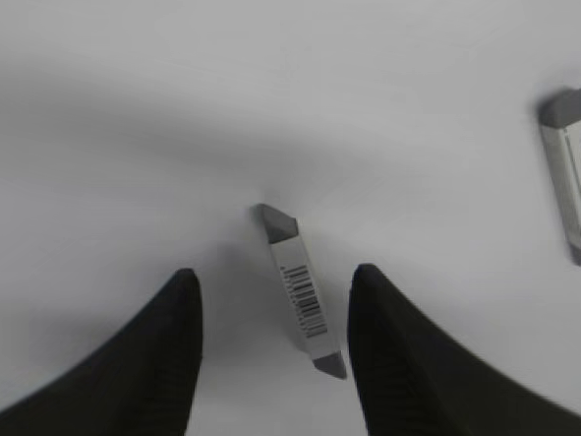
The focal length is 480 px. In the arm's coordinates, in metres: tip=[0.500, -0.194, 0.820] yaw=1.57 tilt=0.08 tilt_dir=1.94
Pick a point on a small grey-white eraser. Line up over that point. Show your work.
Small grey-white eraser: at (298, 289)
Spot straight below the gripper: (268, 255)
Error right in the image ≈ 0.009 m
Error up in the image ≈ -0.012 m
Image right, in the arm's axes = (cos(yaw), sin(yaw)) = (cos(1.57), sin(1.57)) = (0.001, 1.000)
Image up, in the arm's axes = (-sin(yaw), cos(yaw)) = (-1.000, 0.001)
Move = error right × image right + error up × image up = 0.009 × (0.001, 1.000) + (-0.012) × (-1.000, 0.001) = (0.012, 0.009) m
Goal = tip + move = (0.500, -0.194) + (0.012, 0.009) = (0.512, -0.185) m
Distance to move = √(0.012² + 0.009²) = 0.015 m
Lined up to begin with (within 0.02 m)? 0.015 < 0.02, so yes
